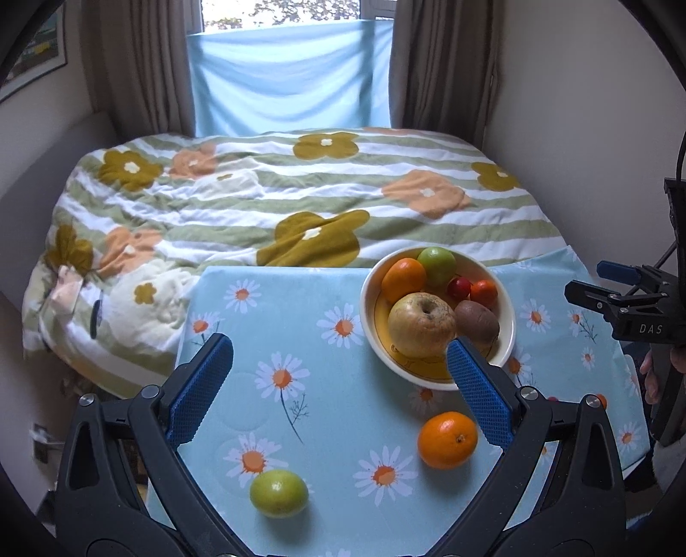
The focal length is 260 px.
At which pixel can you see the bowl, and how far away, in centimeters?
(369, 317), 29.6 centimeters

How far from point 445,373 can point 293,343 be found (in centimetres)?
18.0

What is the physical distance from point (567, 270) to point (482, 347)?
0.307 metres

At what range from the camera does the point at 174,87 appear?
954 millimetres

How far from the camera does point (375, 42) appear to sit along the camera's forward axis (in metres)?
1.037

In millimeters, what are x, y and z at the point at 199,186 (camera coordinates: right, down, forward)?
(-530, -282, 855)

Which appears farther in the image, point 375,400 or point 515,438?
point 375,400

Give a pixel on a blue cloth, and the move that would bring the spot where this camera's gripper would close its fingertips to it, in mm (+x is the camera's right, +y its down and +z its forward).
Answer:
(291, 77), offset (-268, -1020, 1014)

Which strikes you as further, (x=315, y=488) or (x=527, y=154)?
(x=527, y=154)

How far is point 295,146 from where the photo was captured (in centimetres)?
98.7

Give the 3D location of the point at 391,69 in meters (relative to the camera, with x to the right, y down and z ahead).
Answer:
(0.255, -0.982, 1.073)

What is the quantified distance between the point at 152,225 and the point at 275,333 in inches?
28.72

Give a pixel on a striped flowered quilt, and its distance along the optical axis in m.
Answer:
(300, 202), 0.781 m

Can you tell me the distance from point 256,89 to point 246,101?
8.9 cm

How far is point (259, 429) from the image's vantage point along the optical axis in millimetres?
227

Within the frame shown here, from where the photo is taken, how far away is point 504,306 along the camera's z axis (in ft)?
0.964

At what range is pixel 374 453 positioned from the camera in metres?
0.213

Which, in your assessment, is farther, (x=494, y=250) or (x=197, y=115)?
(x=197, y=115)

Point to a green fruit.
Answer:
[279,492]

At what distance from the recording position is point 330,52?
106.9 cm

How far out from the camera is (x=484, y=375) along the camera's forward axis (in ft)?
0.260
